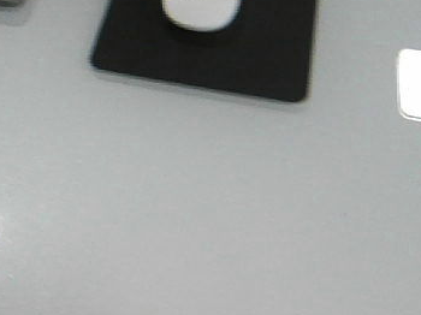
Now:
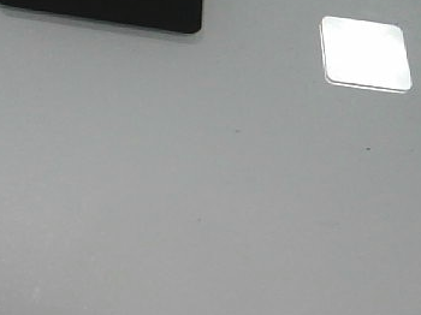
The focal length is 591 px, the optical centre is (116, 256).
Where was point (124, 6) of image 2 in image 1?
[223, 72]
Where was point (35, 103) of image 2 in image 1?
[126, 177]
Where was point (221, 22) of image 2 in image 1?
[329, 90]
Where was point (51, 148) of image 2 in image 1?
[141, 228]
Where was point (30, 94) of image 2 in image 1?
[121, 166]
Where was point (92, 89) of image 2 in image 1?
[187, 163]
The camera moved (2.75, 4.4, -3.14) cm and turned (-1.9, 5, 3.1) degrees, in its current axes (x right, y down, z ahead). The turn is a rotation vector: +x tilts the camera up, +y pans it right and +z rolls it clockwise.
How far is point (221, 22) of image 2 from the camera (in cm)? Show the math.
Match in image 1: (329, 90)
Lens distortion: small
Corrected for the turn = (329, 90) rotated by (1.9, -5, -3.1) degrees = (265, 64)
Disparity in x = 265 − 221 = 44 px
Pixels from centre = 265 − 116 = 149 px
Depth = (focal length × move right − pixels from centre × move ahead) / disparity = (591 × 2.75 − 149 × (-3.14)) / 44 = (1625.25 − (-467.86)) / 44 = 2093.11 / 44 = 47.6 cm
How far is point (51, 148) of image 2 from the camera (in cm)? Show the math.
Match in image 1: (141, 228)
Lens distortion: small
Corrected for the turn = (141, 228) rotated by (1.9, -5, -3.1) degrees = (87, 208)
Disparity in y = 208 − 148 = 60 px
Pixels from centre = 208 − 256 = -48 px
Depth = (focal length × move down − pixels from centre × move ahead) / disparity = (591 × 4.4 − (-48) × (-3.14)) / 60 = (2600.4 − 150.72) / 60 = 2449.68 / 60 = 40.8 cm
